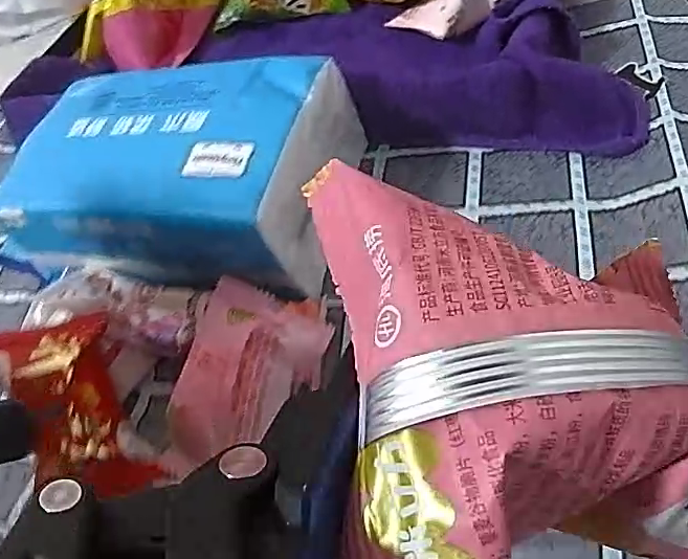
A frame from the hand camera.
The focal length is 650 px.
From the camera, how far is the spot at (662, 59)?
roughly 261 mm
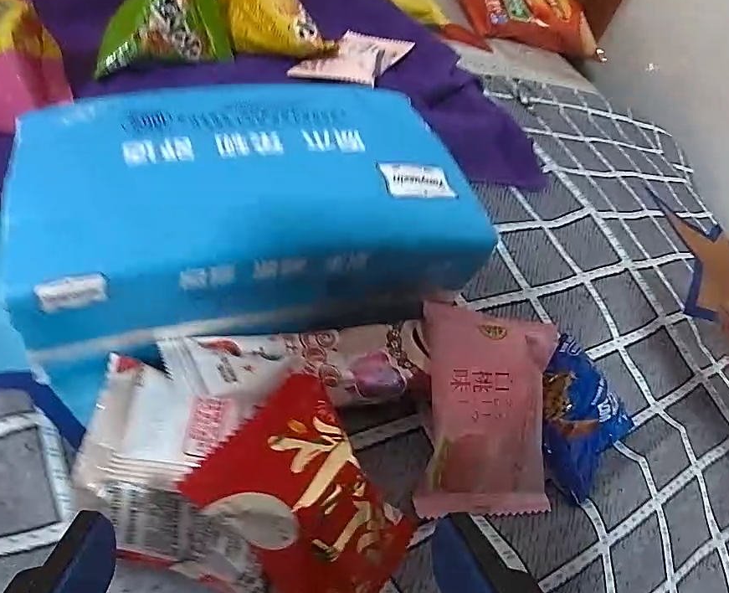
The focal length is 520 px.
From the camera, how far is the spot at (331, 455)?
roughly 123 mm
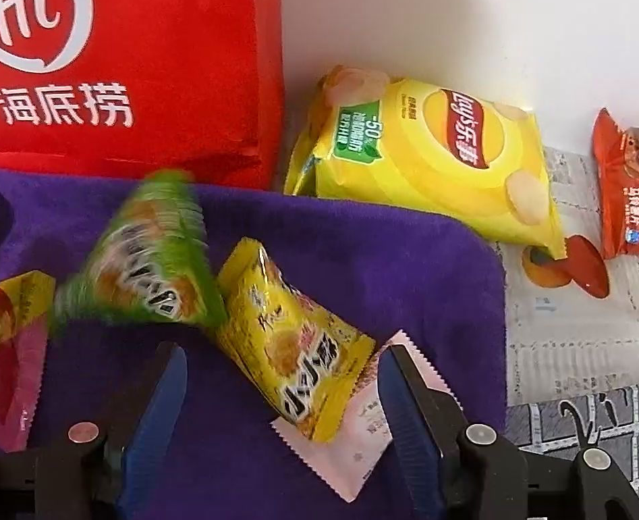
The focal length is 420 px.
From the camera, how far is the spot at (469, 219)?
roughly 235 mm
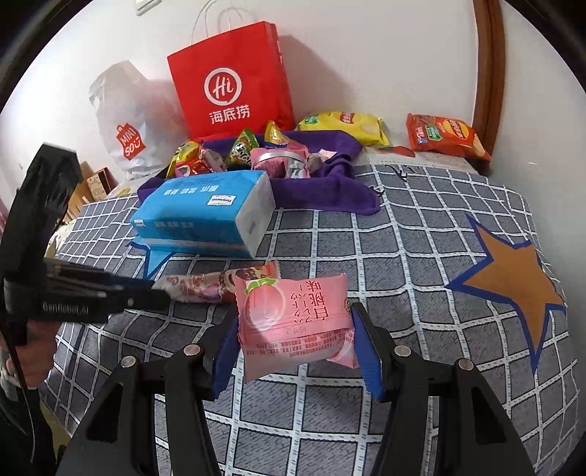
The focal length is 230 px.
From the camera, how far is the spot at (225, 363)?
roughly 78 mm
